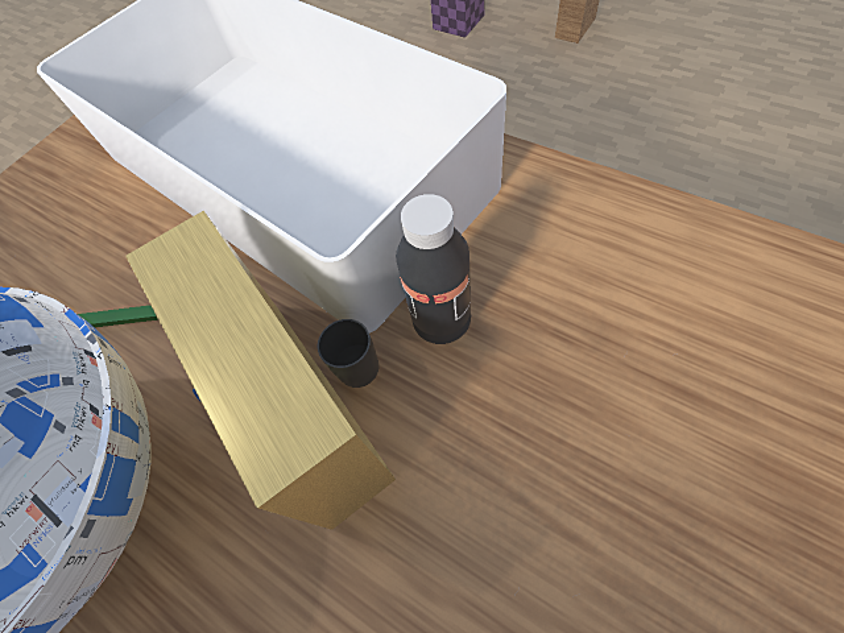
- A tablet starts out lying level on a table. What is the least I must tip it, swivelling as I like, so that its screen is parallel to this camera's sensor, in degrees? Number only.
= 29
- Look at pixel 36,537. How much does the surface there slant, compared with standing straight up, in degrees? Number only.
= 90
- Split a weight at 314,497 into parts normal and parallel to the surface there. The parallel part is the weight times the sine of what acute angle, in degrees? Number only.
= 90
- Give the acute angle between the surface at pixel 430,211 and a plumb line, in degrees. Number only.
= 90
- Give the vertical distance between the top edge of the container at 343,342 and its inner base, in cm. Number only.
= 4
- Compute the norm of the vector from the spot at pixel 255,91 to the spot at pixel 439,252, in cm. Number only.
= 39
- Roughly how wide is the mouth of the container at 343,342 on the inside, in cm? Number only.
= 3
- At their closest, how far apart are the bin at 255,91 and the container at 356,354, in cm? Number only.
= 1
